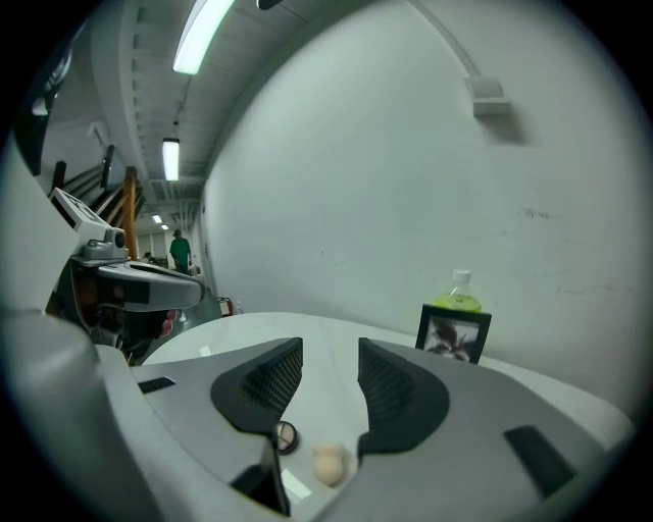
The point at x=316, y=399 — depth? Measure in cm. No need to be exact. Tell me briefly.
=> Seen from the camera, the point at x=316, y=399 lies at a depth of 22 centimeters.
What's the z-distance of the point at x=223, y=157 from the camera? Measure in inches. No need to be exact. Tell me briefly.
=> In camera coordinates, the point at x=223, y=157 has a depth of 51 inches.
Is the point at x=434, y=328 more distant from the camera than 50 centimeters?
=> no
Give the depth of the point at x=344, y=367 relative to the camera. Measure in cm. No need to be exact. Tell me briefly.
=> The point at x=344, y=367 is at a depth of 30 centimeters.
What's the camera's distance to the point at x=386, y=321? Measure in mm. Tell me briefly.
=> From the lens, the point at x=386, y=321 is about 421 millimeters away.
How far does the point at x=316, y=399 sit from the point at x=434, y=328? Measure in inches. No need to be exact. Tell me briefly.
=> The point at x=434, y=328 and the point at x=316, y=399 are 9 inches apart.
